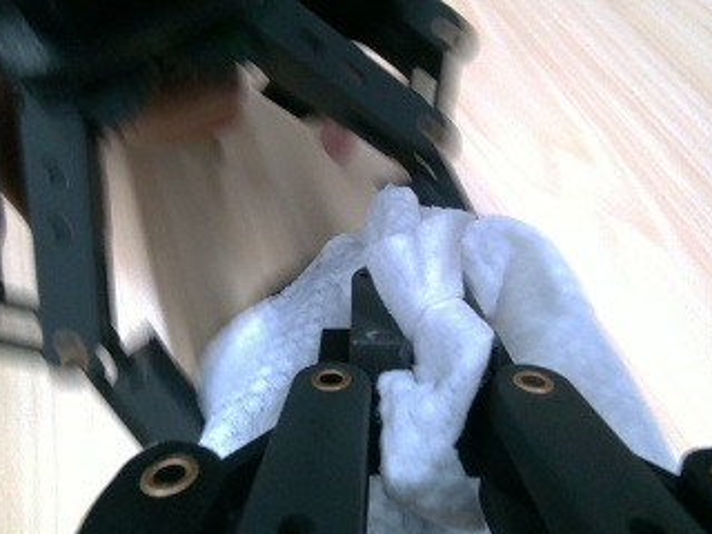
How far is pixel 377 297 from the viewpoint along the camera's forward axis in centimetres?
8.6

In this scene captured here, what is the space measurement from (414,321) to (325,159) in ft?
0.39

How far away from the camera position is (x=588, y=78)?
0.655 feet

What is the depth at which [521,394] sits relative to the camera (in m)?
0.07

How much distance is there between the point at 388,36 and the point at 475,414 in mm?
84

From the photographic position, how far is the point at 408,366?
0.08 metres

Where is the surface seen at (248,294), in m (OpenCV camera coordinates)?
(-0.035, 0.009, 0.158)

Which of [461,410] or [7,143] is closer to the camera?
[461,410]

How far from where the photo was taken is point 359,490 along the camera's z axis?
0.05 m

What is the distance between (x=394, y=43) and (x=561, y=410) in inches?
3.42

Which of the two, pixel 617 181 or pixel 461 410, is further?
pixel 617 181

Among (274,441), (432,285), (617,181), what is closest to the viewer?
(274,441)

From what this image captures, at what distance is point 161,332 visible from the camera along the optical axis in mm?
152

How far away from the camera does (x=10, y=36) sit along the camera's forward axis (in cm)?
8.0

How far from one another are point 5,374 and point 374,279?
0.13m

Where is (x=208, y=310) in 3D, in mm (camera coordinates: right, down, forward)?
(-48, 14, 156)

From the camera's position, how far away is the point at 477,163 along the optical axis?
18.1 centimetres

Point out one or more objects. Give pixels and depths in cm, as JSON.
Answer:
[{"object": "crumpled white tissue", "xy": [539, 290], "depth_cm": 8.7}]
